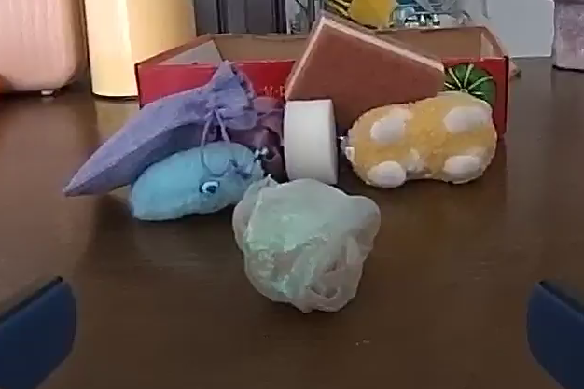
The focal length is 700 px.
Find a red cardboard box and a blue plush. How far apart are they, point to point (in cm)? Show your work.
Red cardboard box: pixel (476, 62), depth ~ 57.1 cm
Blue plush: pixel (211, 176), depth ~ 42.4 cm
Gap in the image plane ~ 21.8 cm
Depth gap = 57.1 - 42.4 = 14.7 cm
Straight-line distance = sqrt(gap in the image plane**2 + depth gap**2) = sqrt(21.8**2 + 14.7**2) = 26.3 cm
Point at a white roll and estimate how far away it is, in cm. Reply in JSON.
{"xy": [310, 138], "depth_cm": 46.2}
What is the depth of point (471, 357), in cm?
26.9
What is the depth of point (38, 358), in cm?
12.1
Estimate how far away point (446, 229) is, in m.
0.40
